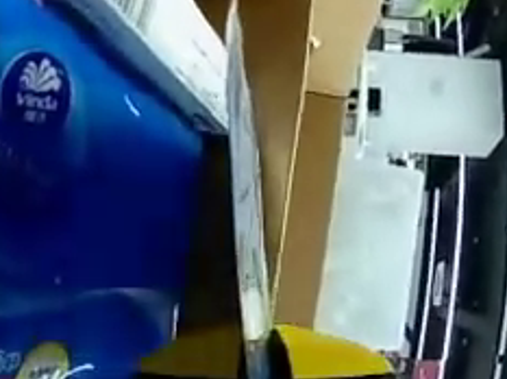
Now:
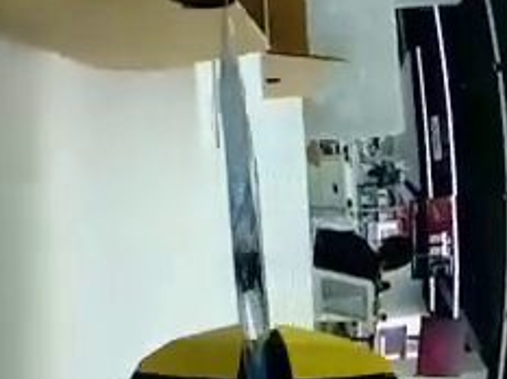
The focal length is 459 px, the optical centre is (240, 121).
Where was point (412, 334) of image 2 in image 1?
out of view
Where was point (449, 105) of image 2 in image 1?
[457, 256]
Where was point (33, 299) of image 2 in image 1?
out of view
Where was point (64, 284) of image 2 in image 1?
out of view
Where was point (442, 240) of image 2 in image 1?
out of view
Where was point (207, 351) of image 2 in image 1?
on the gripper
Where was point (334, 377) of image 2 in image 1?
on the gripper
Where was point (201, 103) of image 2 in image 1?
out of view
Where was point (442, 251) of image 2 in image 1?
out of view
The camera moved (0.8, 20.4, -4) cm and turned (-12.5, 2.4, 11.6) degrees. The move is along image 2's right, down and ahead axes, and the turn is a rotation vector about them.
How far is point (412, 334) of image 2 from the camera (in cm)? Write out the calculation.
Same point in image 1: out of view, so can't triangulate
Estimated depth ≈ 308.0 cm
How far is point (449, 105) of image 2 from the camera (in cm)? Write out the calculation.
Same point in image 1: (457, 256)
Lens distortion: too large to triangulate
Estimated depth ≈ 487.2 cm
